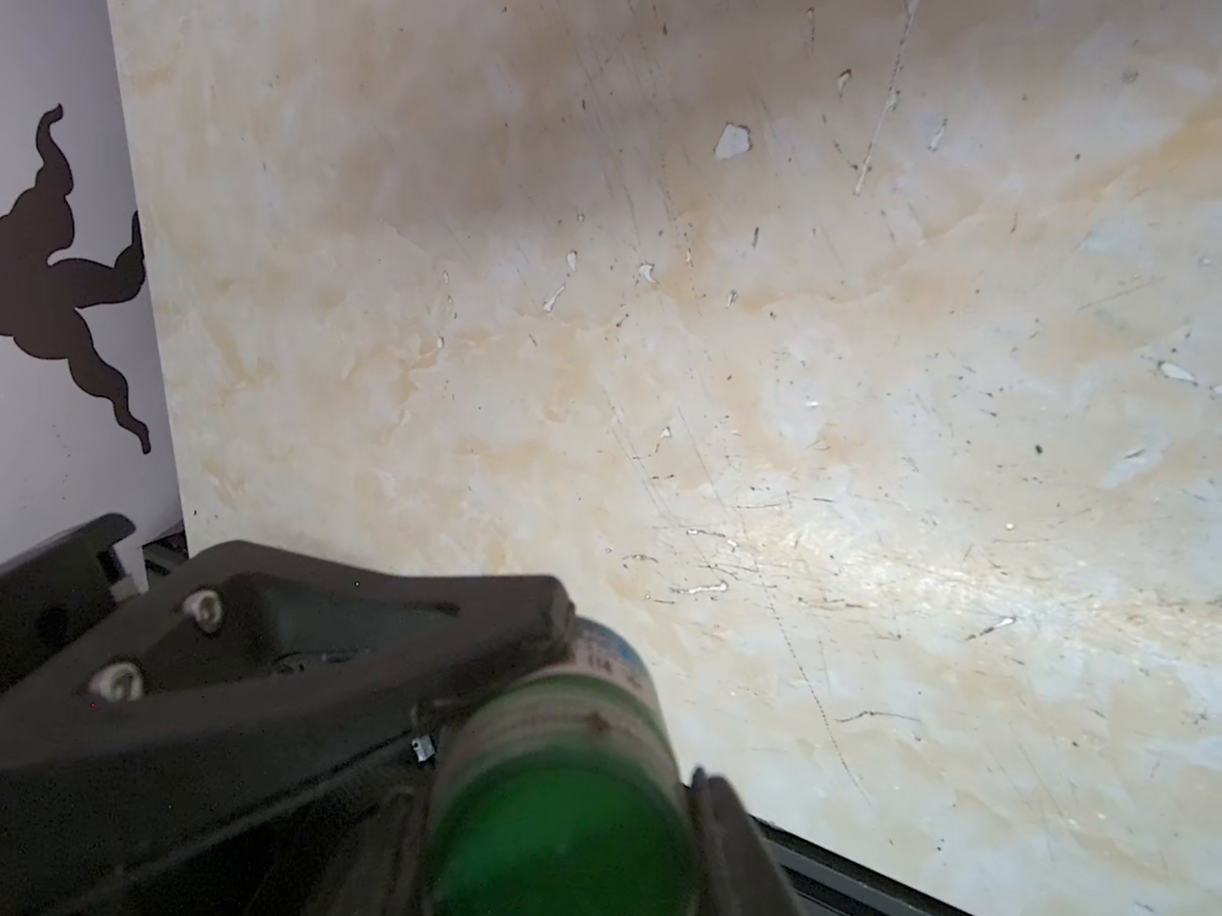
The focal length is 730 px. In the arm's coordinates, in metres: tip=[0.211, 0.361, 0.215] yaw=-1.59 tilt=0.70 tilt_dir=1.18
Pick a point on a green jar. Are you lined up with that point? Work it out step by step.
Green jar: pixel (561, 835)
Where the gripper would land if it went straight down: (551, 828)
Gap right in the picture ≈ 0.007 m
Gap up in the picture ≈ 0.008 m
Picture right, in the arm's axes = (cos(yaw), sin(yaw)) = (cos(-1.59), sin(-1.59)) = (-0.019, -1.000)
Picture up, in the arm's axes = (-sin(yaw), cos(yaw)) = (1.000, -0.019)
Move = gap right × picture right + gap up × picture up = 0.007 × (-0.019, -1.000) + 0.008 × (1.000, -0.019) = (0.008, -0.007) m
Target = tip + move = (0.211, 0.361) + (0.008, -0.007) = (0.219, 0.354) m
Length of the move = √(0.008² + (-0.007)²) = 0.011 m
Lined up (within 0.02 m)? 0.011 < 0.02, so yes
